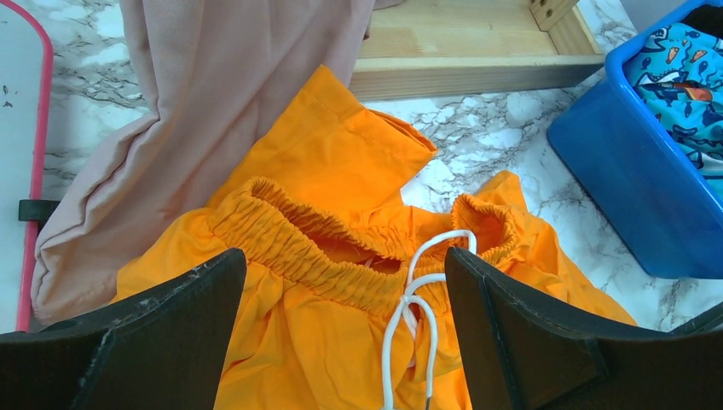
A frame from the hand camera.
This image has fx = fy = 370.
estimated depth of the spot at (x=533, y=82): 50 centimetres.
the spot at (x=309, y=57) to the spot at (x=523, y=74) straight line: 30 centimetres.
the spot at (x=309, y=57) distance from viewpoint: 29 centimetres.
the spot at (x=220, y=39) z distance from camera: 22 centimetres.
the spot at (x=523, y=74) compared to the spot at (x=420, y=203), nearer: The spot at (x=420, y=203).
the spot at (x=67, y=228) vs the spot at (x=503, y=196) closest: The spot at (x=67, y=228).
